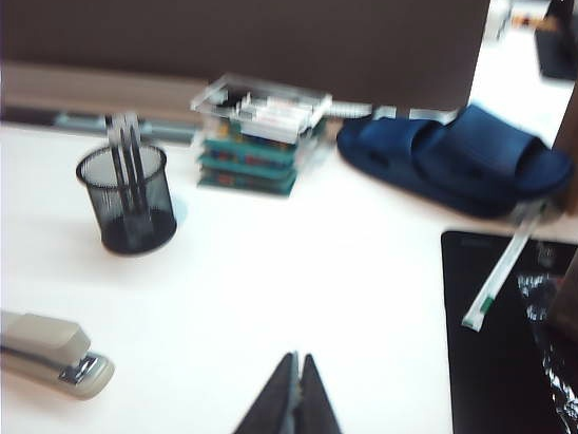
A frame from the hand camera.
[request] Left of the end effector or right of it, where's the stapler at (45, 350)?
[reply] left
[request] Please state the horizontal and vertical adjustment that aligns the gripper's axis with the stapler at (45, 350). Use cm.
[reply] 23.6cm to the left, then 23.9cm down
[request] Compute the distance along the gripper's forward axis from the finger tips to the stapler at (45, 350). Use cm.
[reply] 19.2cm
